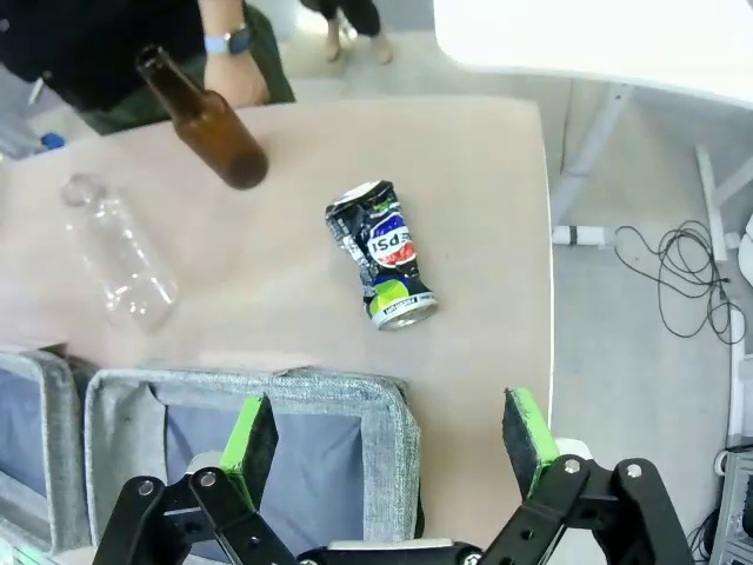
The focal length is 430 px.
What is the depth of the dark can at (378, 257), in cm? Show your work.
Physical size ≈ 5.2 cm
Edges: (358, 266), (414, 243)
Apparent size = √((414 − 358)² + (266 − 243)²) = 61 px
Distance = focal length × physical size / apparent size = 430 × 5.2 / 61 = 36.7 cm
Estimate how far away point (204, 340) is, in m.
0.40
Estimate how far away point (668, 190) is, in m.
1.20
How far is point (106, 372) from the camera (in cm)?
31.9
